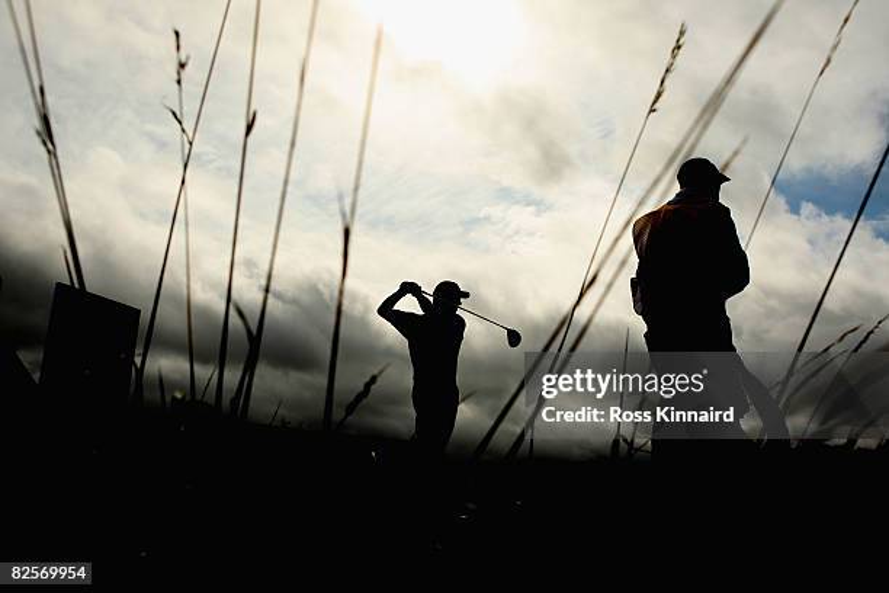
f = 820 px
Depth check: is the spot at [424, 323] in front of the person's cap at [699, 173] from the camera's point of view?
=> no
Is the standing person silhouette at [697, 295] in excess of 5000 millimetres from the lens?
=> no
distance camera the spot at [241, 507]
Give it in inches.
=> 83.8 inches
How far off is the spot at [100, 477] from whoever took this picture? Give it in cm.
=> 218.5 centimetres
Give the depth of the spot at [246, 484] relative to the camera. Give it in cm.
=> 217.6 centimetres
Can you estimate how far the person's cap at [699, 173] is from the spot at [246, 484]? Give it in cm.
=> 304.0 centimetres
